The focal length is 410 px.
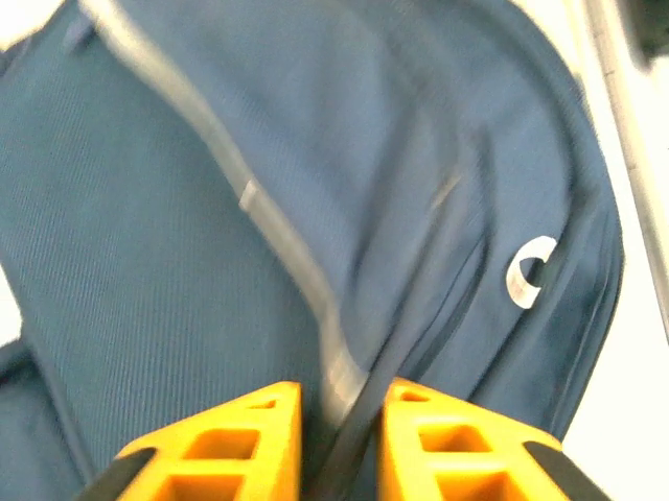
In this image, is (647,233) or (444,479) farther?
(647,233)

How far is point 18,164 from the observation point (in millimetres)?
174

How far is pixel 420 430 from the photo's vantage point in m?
0.071

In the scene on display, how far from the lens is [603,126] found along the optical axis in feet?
0.809

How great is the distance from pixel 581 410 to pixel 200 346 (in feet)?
0.612

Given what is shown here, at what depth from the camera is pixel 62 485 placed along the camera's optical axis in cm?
13.0

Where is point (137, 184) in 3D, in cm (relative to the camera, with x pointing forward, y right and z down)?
(16.1, -7.7, -2.5)

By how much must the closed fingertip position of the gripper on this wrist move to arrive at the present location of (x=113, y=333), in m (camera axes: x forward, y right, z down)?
(0.046, -0.076, -0.005)

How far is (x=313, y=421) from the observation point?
8.8 cm

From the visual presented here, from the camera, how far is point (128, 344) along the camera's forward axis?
0.450 ft

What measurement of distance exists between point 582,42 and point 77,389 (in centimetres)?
34.4

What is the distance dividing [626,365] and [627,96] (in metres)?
0.167

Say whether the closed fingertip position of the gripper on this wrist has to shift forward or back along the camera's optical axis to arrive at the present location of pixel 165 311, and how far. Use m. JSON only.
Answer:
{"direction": "forward", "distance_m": 0.045}

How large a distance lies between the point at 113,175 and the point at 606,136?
27.1cm

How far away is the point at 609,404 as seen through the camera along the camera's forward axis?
20.0cm

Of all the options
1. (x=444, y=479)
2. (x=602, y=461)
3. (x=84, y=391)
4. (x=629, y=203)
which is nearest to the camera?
(x=444, y=479)

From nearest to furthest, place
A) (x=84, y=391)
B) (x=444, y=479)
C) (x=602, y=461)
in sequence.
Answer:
(x=444, y=479)
(x=84, y=391)
(x=602, y=461)

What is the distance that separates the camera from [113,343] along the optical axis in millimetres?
139

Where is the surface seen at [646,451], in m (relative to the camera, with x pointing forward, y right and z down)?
(0.192, 0.151, 0.097)

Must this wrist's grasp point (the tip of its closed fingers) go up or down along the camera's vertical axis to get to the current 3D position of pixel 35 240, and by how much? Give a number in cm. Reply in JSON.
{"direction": "up", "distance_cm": 3.7}

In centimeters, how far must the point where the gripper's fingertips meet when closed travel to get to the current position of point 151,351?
7.3

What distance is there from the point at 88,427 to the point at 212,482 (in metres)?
0.098

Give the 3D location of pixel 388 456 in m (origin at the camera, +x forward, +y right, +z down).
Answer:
(0.063, 0.009, 0.033)

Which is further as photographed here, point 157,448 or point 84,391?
point 84,391

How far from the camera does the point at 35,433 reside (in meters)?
0.136

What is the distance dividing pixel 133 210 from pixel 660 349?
0.845 ft

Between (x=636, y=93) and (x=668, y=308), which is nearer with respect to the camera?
(x=668, y=308)
